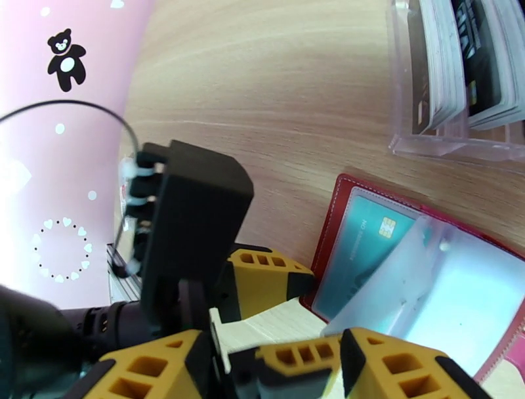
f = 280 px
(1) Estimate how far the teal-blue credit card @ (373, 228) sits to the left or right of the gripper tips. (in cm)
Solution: Right by 5.9 centimetres.
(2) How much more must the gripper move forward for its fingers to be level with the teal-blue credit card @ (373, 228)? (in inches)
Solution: Approximately 3.0 inches.
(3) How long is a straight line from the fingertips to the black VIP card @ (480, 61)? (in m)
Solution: Approximately 0.133 metres.
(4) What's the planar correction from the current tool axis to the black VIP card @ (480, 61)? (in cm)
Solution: Right by 7.9 centimetres / up by 10.3 centimetres.
